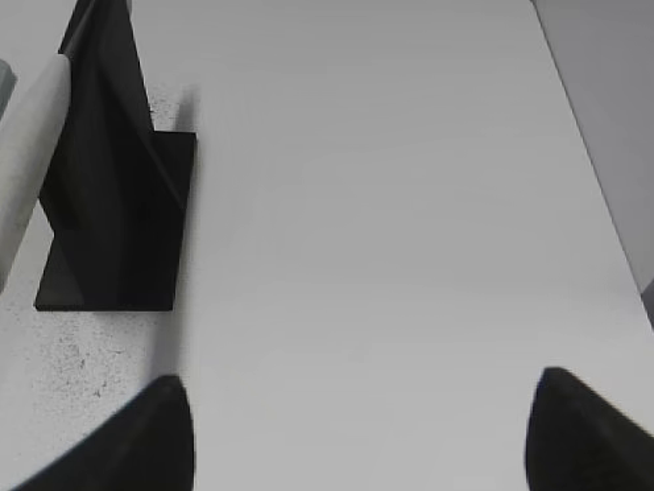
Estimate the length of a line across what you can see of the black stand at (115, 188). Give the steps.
Real span ≈ 17.2 cm
Edge pixels: (98, 311), (135, 45)
Apparent span = √((135 - 98)² + (311 - 45)²) = 269 px
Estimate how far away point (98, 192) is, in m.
0.342
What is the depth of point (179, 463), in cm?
10.9
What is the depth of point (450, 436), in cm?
36.0
